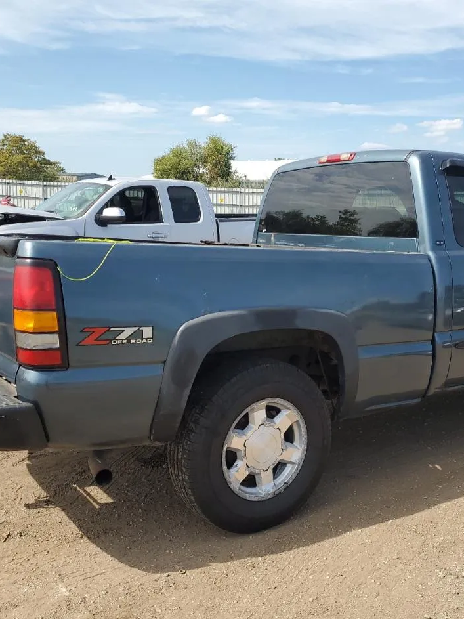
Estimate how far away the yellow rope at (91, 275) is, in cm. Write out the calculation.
Edges: (57, 269), (131, 242)
True span ≈ 32.9 cm
Span in pixels = √((131 - 57)² + (269 - 242)²) = 79 px
Focal length ≈ 650 px
Distance = focal length · true span / span in pixels = 650 · 32.9 / 79 = 270.7 cm
